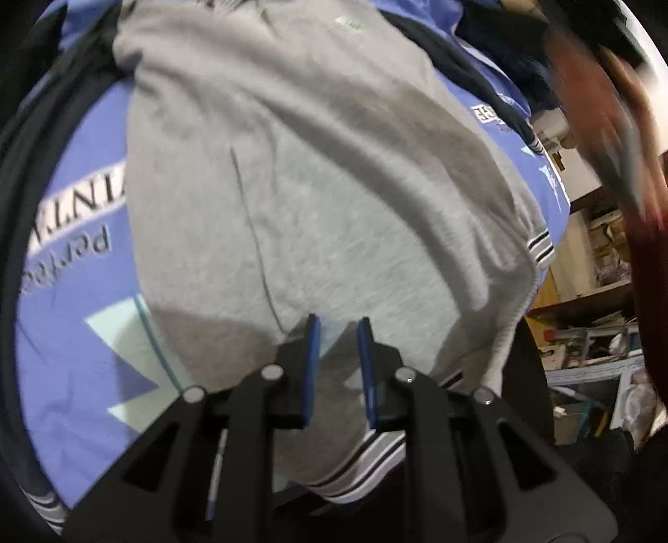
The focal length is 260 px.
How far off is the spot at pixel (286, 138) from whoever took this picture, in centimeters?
16 centimeters.
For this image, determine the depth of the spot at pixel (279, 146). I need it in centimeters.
16 centimeters.
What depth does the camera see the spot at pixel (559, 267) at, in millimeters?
1121 millimeters.
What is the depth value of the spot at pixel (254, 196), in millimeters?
147 millimeters.
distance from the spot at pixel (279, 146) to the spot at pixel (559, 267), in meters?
1.67 meters.
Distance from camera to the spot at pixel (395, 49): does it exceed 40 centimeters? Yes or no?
No.
